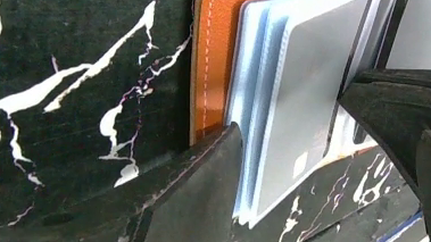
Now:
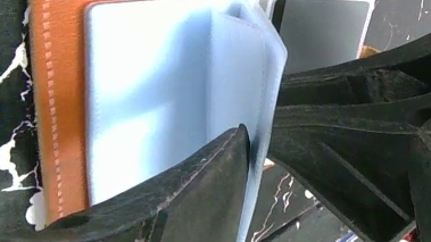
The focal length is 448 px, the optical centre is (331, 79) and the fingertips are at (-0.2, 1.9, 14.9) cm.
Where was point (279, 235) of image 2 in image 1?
[320, 236]
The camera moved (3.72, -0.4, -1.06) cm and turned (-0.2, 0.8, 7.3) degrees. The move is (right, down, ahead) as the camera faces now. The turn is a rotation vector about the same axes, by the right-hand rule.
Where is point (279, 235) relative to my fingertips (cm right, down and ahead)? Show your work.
In image 1: (320, 236)
Lens distortion: small
Without the rotation = (320, 236) rotated by (0.2, -0.8, -7.3) degrees = (334, 235)
Shift in x = 334 - 279 = 55 px
Pixels from centre = 334 - 331 = 3 px
Depth = (focal length × move right - pixels from centre × move ahead) / shift = (448 × 3.72 - 3 × (-1.06)) / 55 = (1666.56 - (-3.18)) / 55 = 1669.74 / 55 = 30.4 cm
Right of the camera = (x - centre x) × depth / focal length = (279 - 331) × 30.4 / 448 = -3.5 cm
Down from the camera = (y - centre y) × depth / focal length = (235 - 79) × 30.4 / 448 = 10.6 cm
From the fingertips = (right, down, depth) - fingertips = (-3.5, 10.6, 30.4) - (-0.2, 1.9, 14.9) = (-3.3, 8.7, 15.5) cm
Between the fingers? no
